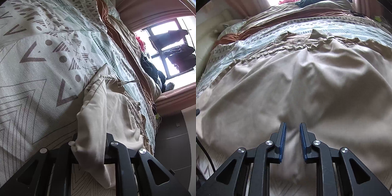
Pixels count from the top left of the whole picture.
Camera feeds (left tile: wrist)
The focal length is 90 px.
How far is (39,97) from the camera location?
0.319ft

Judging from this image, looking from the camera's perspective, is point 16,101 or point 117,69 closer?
point 16,101

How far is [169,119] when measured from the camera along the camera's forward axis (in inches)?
63.98

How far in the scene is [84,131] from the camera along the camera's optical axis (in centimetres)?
8.0

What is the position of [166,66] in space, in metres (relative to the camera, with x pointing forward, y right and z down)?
(1.911, 1.868, -0.860)

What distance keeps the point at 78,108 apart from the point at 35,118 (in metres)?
0.069

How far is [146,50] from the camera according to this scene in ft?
5.123

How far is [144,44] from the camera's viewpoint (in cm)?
142.3

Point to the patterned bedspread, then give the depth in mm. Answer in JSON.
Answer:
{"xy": [17, 75], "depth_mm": 76}

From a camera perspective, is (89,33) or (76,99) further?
(89,33)

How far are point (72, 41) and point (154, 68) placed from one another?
1298 mm

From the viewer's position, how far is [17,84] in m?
0.075

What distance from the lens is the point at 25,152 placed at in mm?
61

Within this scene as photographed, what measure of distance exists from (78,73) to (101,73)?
0.073 meters

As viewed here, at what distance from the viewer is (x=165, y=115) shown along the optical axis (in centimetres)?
166.2

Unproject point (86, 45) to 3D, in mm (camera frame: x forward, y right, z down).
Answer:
(250, -33, -162)

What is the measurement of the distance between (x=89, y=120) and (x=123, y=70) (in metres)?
0.489

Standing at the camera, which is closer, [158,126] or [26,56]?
[26,56]
